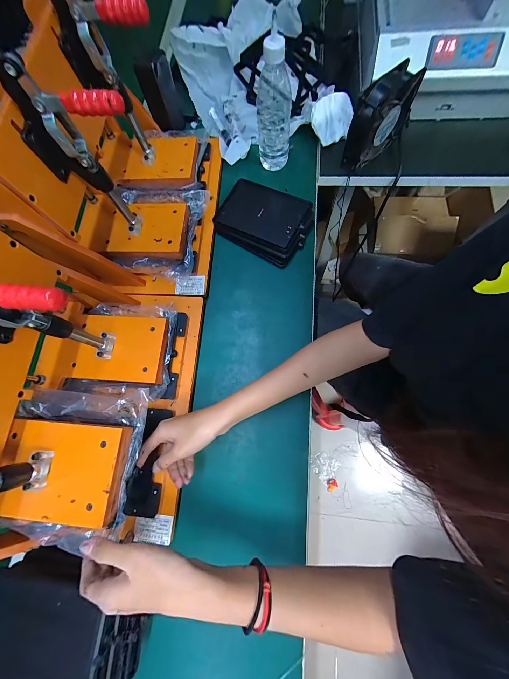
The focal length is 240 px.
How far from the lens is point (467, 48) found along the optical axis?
0.401 m

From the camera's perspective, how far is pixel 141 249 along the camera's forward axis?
1.398ft

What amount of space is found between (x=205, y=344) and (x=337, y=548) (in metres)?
1.019

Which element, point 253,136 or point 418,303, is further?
point 253,136

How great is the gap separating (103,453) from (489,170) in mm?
897

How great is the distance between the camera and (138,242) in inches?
16.88

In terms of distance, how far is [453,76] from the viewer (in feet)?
1.377

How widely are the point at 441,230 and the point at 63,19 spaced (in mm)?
1296

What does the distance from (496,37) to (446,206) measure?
0.781 metres

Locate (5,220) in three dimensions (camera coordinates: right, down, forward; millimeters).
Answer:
(-310, -148, 303)

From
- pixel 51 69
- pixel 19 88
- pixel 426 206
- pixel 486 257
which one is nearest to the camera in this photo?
pixel 486 257

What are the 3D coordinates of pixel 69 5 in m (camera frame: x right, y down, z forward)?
(-0.222, -0.401, 0.292)

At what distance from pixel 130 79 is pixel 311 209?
43.2cm

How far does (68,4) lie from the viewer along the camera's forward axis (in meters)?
0.292

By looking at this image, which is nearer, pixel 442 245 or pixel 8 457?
pixel 8 457

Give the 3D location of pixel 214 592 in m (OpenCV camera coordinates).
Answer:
(-0.037, 0.236, 0.227)

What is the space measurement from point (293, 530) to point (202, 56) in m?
0.932

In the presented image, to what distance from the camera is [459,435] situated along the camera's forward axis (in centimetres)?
21.9

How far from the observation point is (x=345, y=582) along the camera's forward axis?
27.4cm

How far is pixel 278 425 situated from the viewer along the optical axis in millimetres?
392

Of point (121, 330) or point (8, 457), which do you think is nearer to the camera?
point (8, 457)

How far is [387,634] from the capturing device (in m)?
0.241

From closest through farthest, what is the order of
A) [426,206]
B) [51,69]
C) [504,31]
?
[51,69], [504,31], [426,206]
